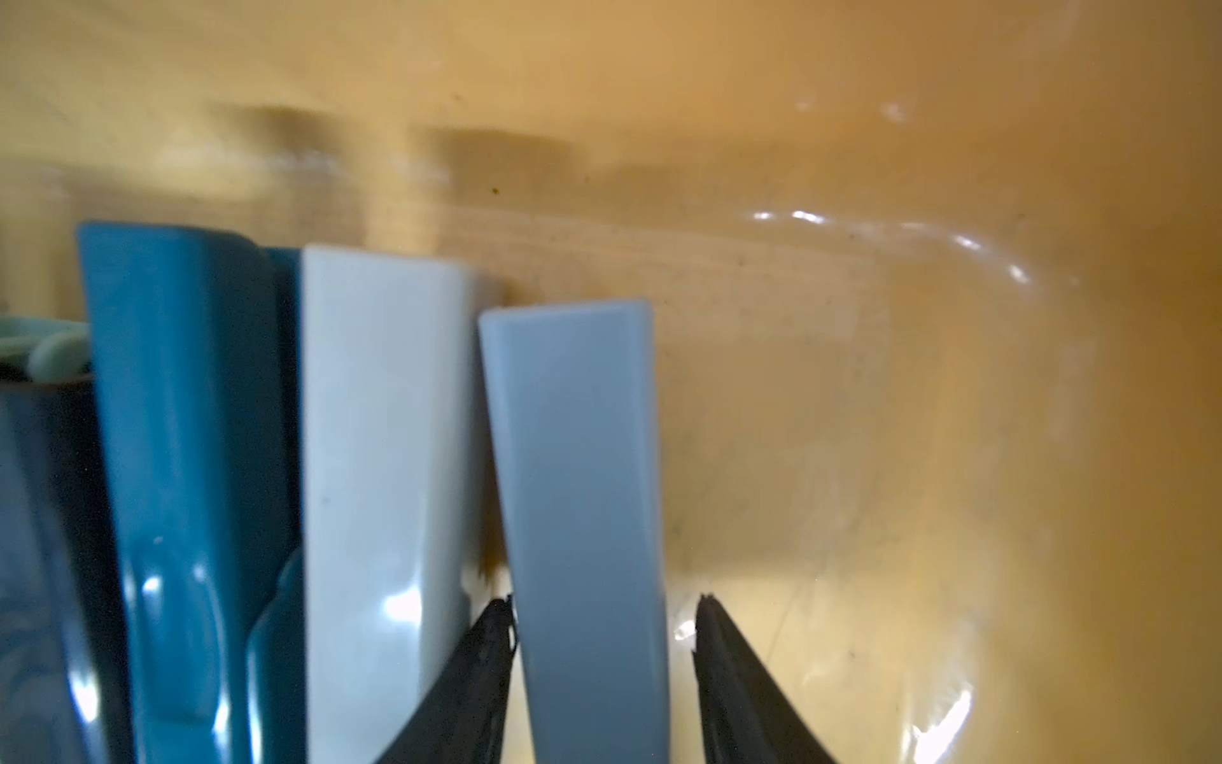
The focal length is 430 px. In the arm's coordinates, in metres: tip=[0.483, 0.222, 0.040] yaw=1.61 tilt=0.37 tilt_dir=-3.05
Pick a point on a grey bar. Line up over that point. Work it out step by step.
Grey bar: pixel (582, 495)
Spot straight below the gripper: (603, 620)
Gap right in the image ≈ -0.003 m
Gap up in the image ≈ 0.034 m
Image right, in the arm's axes = (cos(yaw), sin(yaw)) = (cos(1.61), sin(1.61)) = (-0.039, 0.999)
Image up, in the arm's axes = (-sin(yaw), cos(yaw)) = (-0.999, -0.039)
Move = gap right * image right + gap up * image up = -0.003 * (-0.039, 0.999) + 0.034 * (-0.999, -0.039) = (-0.034, -0.004) m
Target = tip + move = (0.483, 0.222) + (-0.034, -0.004) = (0.449, 0.218) m
Length of the move = sqrt((-0.034)^2 + (-0.004)^2) = 0.034 m
Lined up before the move (within 0.02 m)? 0.034 >= 0.02, so no
